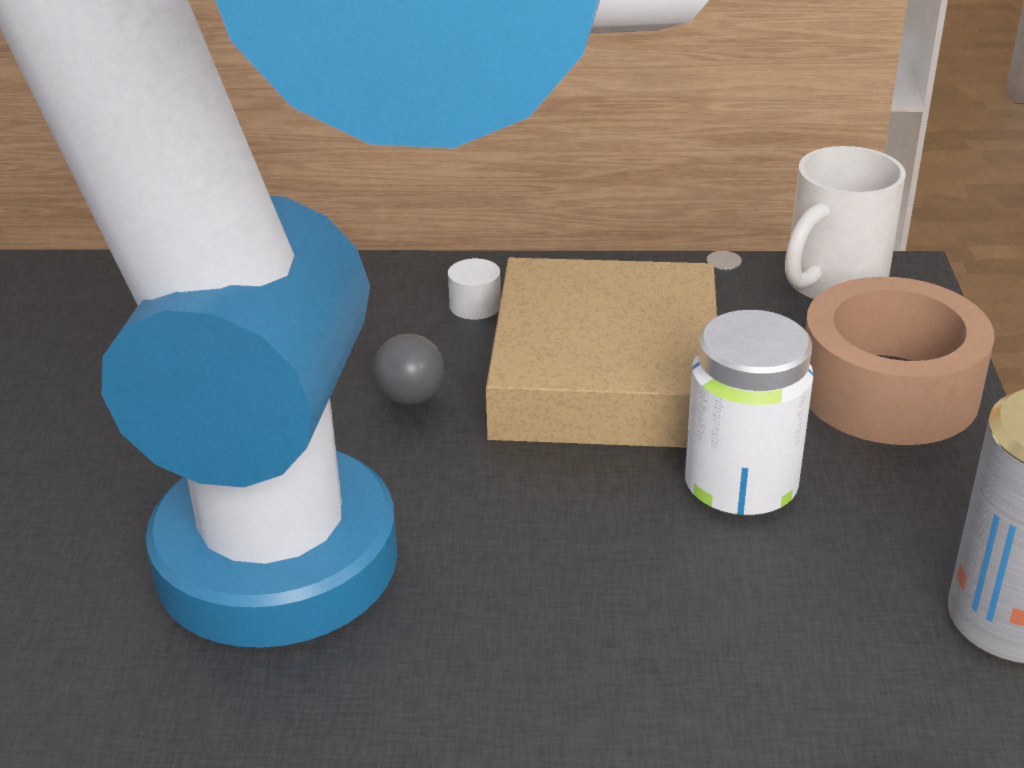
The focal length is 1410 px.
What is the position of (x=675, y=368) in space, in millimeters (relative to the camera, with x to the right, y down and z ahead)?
(94, -9, 807)

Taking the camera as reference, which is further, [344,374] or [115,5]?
[344,374]

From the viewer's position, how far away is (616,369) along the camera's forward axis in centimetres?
80.7

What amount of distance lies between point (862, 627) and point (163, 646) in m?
0.343

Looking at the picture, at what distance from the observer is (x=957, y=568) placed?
678 mm

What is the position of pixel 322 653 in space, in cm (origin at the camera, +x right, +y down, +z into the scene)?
(-9.2, 13.1, 68.3)

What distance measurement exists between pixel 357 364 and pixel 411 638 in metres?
0.241

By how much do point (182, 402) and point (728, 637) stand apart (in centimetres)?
28.5

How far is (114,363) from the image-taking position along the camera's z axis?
1.987 ft

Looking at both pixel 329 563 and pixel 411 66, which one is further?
pixel 329 563

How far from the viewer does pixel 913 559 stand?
73.0cm

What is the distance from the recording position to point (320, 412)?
62.9 cm

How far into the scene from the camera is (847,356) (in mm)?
797

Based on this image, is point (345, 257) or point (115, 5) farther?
point (345, 257)

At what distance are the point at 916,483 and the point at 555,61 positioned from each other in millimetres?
514

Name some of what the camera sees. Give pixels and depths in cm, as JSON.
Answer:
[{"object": "coin", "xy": [724, 260], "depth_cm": 97.5}, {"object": "ball", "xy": [408, 369], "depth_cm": 81.9}]

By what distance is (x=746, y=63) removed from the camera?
1.175 m

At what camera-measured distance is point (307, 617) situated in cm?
67.7
